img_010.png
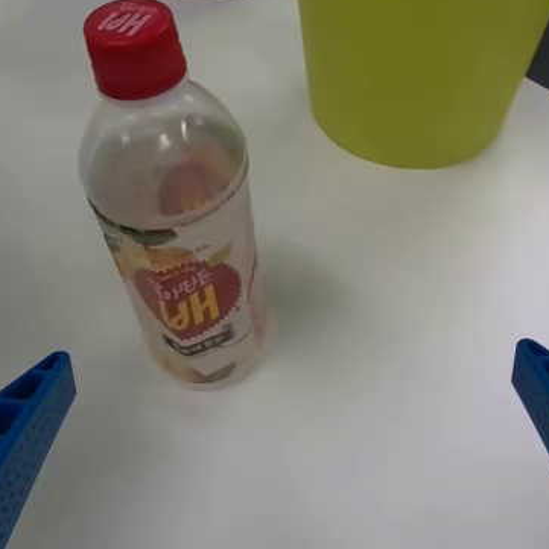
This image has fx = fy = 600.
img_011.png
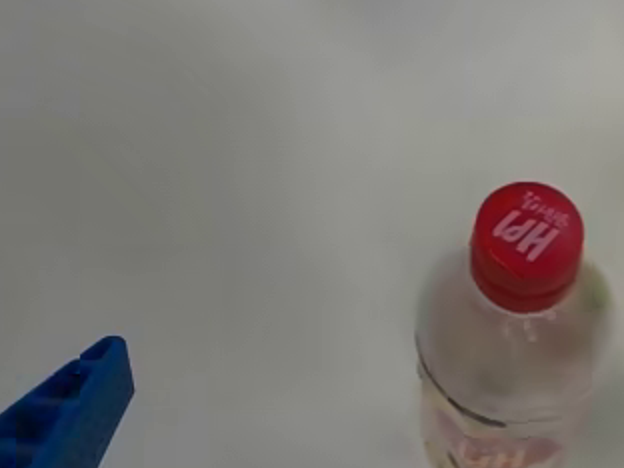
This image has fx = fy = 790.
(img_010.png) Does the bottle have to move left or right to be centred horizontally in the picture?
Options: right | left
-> right
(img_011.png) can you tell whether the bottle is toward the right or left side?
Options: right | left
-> right
